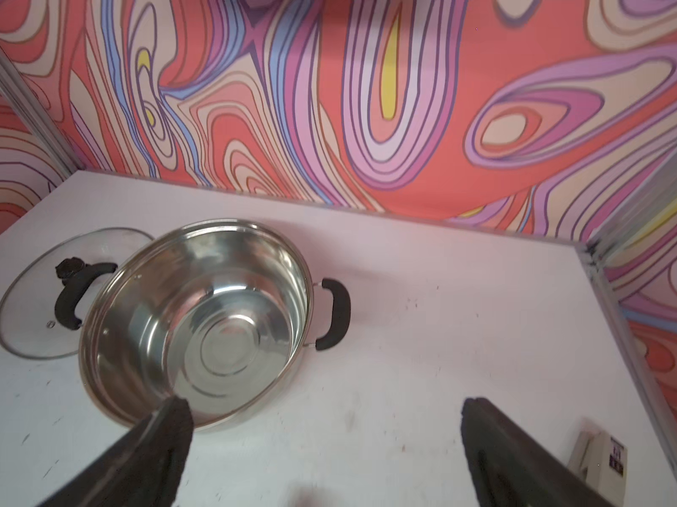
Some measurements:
Along the camera's viewing axis, pixel column 413, row 361 is 42.0 cm out.
The distance from pixel column 413, row 361 to pixel column 26, row 192 is 86.4 cm.
The range from the camera to pixel column 326, row 284 is 35.3 cm.
